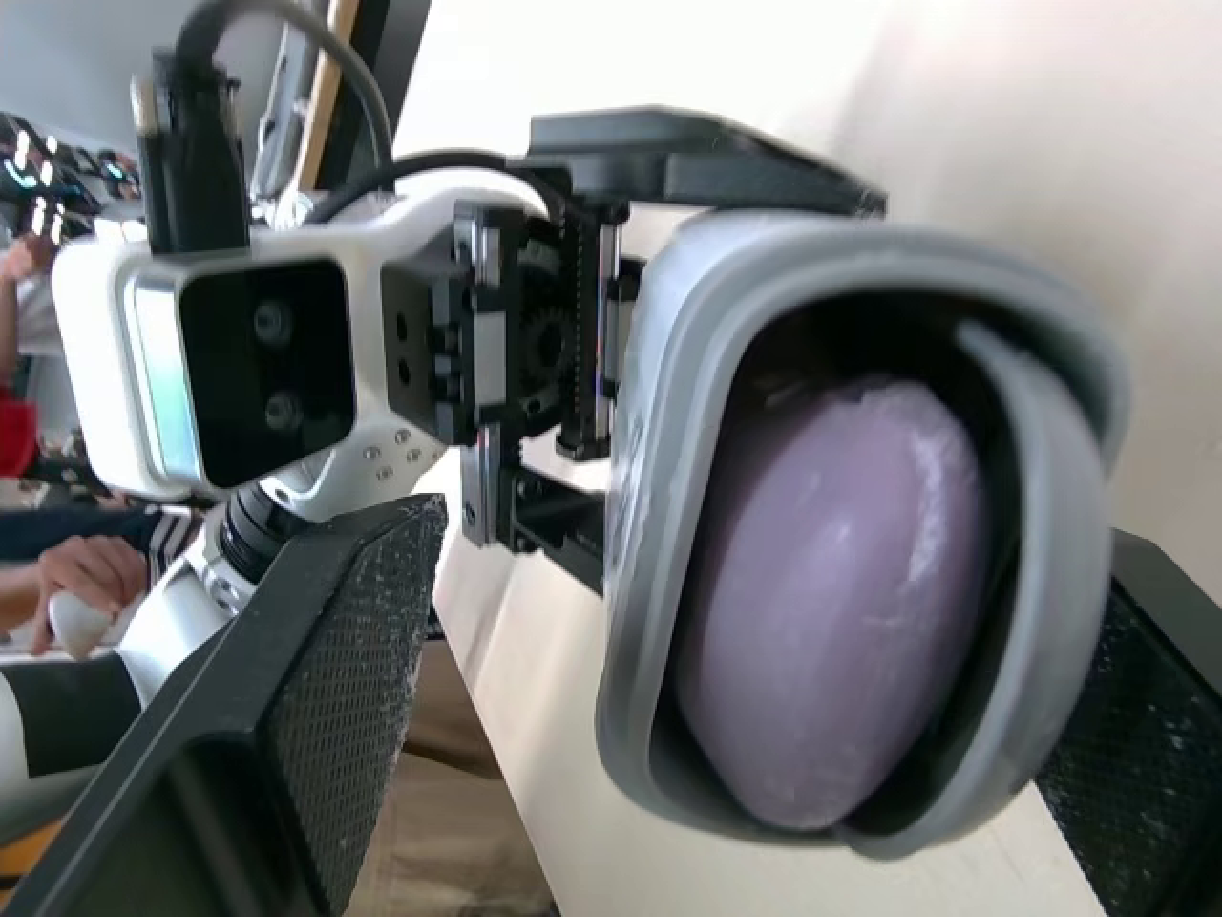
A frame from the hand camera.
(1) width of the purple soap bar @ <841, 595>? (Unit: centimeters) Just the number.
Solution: 2.4
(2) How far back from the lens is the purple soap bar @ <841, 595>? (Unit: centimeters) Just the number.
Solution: 5.8
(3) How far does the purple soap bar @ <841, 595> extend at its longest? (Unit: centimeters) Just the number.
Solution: 4.1
